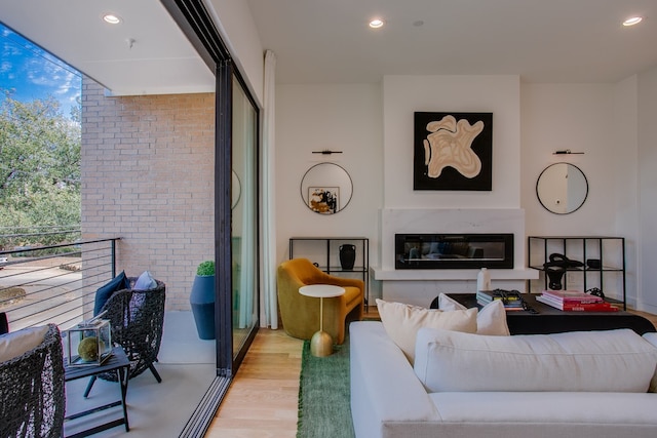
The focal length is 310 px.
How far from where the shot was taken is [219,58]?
224 cm

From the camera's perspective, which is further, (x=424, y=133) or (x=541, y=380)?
(x=424, y=133)

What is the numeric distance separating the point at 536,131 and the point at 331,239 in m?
3.11

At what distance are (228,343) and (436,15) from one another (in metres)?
3.21

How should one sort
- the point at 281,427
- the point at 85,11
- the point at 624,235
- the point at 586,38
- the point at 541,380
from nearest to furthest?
the point at 541,380, the point at 281,427, the point at 85,11, the point at 586,38, the point at 624,235

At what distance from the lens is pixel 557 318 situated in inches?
91.7

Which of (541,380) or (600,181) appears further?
(600,181)

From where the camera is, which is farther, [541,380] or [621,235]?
[621,235]

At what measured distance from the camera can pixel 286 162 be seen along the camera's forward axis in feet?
13.5

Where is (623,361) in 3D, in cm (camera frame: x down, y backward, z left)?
(49, -107, -101)

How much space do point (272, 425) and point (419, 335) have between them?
3.89 feet

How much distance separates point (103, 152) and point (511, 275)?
509 centimetres

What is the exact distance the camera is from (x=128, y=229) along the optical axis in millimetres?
3684

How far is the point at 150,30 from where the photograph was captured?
8.17 feet

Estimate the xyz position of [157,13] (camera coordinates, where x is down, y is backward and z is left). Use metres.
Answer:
(-1.50, -2.30, 1.25)

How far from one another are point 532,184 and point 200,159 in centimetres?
429

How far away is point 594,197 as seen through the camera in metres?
4.21

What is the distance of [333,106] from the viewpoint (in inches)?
162

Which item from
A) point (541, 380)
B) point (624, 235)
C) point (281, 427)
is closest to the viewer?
point (541, 380)

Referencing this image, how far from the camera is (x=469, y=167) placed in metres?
3.91

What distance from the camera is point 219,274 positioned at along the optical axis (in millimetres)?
2297

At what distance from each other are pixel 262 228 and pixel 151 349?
1499mm

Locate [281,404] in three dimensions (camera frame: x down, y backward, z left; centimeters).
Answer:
(119, -202, 30)
